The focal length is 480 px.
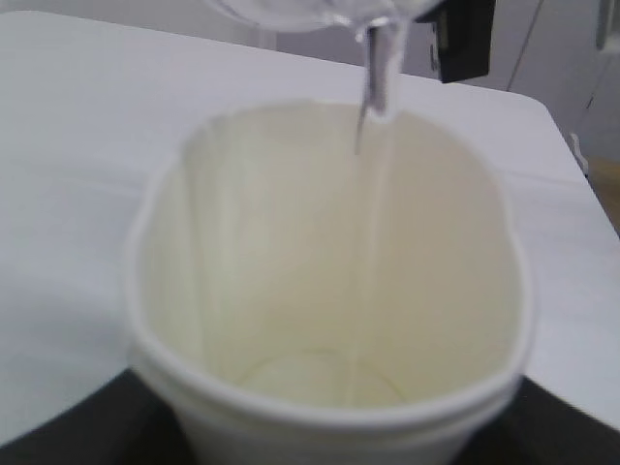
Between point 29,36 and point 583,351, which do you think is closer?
point 583,351

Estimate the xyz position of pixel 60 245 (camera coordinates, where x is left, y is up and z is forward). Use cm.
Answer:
(12.0, -1.4, 23.1)

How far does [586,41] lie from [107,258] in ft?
4.32

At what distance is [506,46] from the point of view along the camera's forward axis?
1196 mm

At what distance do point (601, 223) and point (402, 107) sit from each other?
0.17 meters

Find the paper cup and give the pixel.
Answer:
[329, 290]

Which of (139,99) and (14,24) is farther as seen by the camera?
(14,24)

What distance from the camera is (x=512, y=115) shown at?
1.398 ft

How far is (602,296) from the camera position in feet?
0.80

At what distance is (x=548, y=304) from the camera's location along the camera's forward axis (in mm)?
234

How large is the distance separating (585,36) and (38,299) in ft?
4.41

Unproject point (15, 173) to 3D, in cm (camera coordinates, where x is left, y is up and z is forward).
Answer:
(16.8, 2.4, 27.4)

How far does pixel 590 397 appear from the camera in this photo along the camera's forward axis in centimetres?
19.3

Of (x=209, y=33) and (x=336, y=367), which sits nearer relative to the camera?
(x=336, y=367)

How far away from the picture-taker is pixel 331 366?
17.2cm

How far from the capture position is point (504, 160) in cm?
35.4

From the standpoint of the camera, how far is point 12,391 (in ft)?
0.56

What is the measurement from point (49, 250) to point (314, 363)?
0.465 feet
